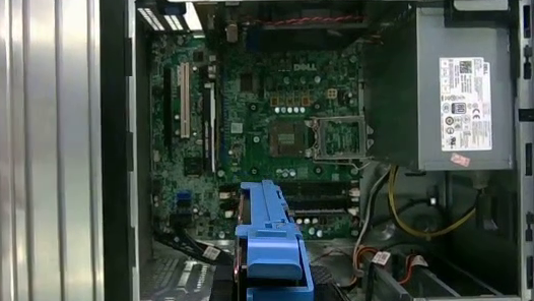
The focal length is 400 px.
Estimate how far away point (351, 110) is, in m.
0.473
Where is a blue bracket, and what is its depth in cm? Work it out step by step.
Pixel: (278, 275)
Opposite edges: (246, 278), (309, 273)
Size in pixels = √((309 − 246)² + (278 − 273)²) = 63 px
Actual size ≈ 2.1 cm
Distance = focal length × actual size / size in pixels = 400 × 2.1 / 63 = 13.3 cm
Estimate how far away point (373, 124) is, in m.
0.446
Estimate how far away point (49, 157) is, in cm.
49.2
